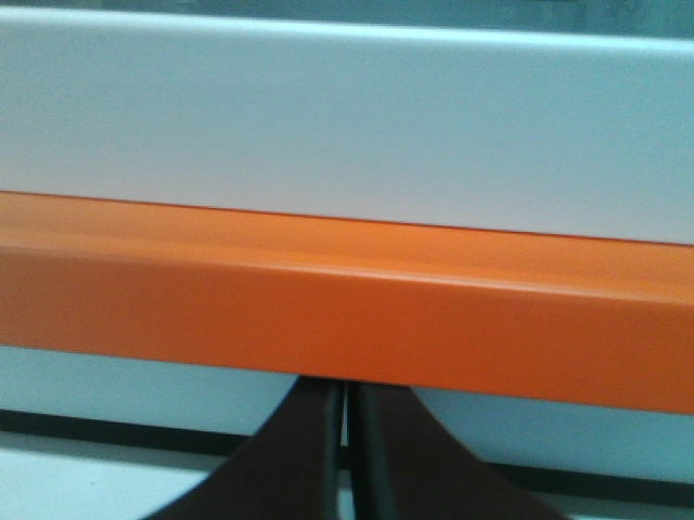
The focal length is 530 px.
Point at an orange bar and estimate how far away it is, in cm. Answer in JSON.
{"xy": [560, 319], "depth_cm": 8.7}
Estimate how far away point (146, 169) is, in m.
0.110
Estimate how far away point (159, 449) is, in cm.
14.7
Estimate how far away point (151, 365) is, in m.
0.136
